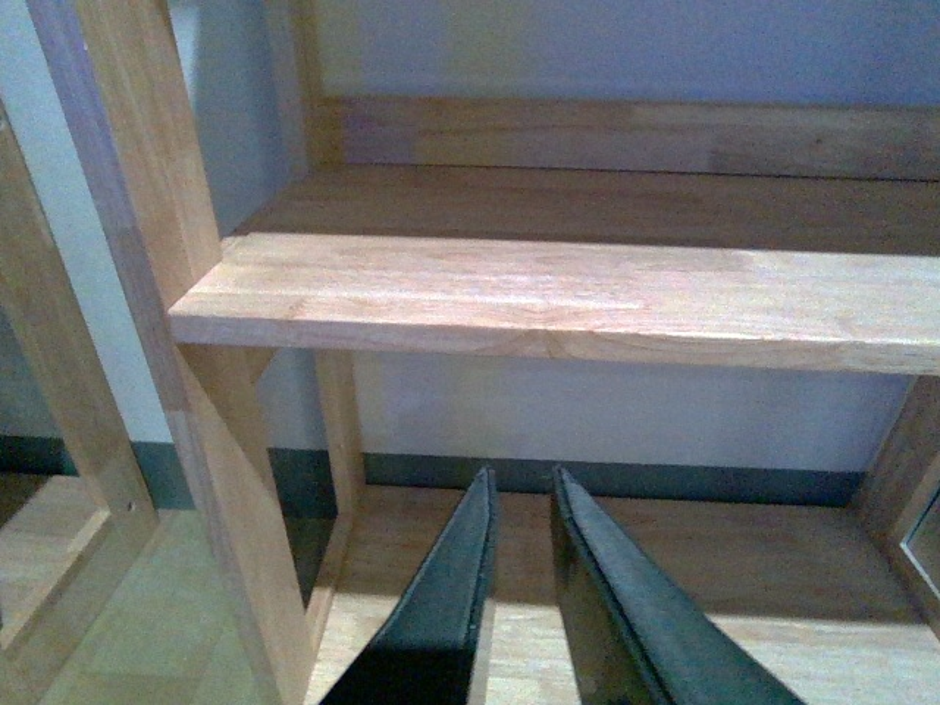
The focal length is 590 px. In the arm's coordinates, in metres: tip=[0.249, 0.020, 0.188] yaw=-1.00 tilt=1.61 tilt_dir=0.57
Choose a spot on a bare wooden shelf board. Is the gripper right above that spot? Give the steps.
Bare wooden shelf board: at (588, 301)
Going straight down, the gripper lands at: (508, 699)
Error right in the image ≈ 0.050 m
Error up in the image ≈ 0.193 m
Image right, in the arm's axes = (cos(yaw), sin(yaw)) = (cos(-1.00), sin(-1.00)) = (0.540, -0.841)
Image up, in the arm's axes = (-sin(yaw), cos(yaw)) = (0.841, 0.540)
Move = error right * image right + error up * image up = 0.050 * (0.540, -0.841) + 0.193 * (0.841, 0.540) = (0.189, 0.062) m
Goal = tip + move = (0.249, 0.020) + (0.189, 0.062) = (0.438, 0.082) m
Length of the move = sqrt(0.189^2 + 0.062^2) = 0.199 m
Lined up (within 0.02 m)? 0.199 >= 0.02, so no
